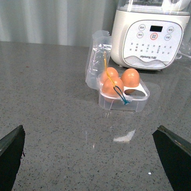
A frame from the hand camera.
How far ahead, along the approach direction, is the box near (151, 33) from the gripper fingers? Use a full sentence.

Only counting the approach direction, the box near (151, 33) is forward of the fingertip plane by 38.4 centimetres.

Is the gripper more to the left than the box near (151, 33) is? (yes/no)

yes

